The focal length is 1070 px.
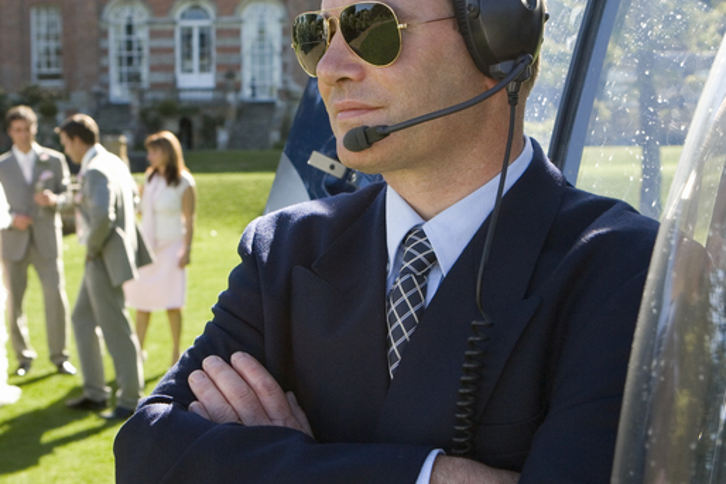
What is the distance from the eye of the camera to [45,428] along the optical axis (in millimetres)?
7706

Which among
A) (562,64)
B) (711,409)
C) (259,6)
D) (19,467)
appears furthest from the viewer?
(259,6)

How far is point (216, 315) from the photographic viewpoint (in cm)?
196

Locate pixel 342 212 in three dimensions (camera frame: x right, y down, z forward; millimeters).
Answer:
(-36, -54, 1928)

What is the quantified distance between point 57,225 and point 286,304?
8.14m

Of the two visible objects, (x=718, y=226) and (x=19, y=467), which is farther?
(x=19, y=467)

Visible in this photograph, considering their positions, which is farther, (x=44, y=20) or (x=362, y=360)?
(x=44, y=20)

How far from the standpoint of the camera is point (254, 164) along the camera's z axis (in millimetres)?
28480

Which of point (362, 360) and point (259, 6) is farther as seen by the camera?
point (259, 6)

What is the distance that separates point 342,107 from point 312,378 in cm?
46

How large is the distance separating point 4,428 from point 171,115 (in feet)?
106

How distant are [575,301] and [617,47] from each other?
1210 mm

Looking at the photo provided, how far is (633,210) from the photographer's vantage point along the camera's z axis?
173 centimetres

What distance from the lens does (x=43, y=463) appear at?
6.93 m

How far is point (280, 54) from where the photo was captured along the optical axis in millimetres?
41077

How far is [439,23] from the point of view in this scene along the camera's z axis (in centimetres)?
175

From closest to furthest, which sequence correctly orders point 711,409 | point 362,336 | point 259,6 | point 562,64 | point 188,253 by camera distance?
point 711,409, point 362,336, point 562,64, point 188,253, point 259,6

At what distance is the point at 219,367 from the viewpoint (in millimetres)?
1810

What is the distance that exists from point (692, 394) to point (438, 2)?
0.89 meters

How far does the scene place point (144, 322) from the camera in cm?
901

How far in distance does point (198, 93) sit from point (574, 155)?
130 ft

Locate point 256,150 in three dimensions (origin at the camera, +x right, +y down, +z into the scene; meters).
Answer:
(-3.52, -3.05, 35.49)

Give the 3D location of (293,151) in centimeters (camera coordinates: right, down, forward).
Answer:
(-25, -32, 384)
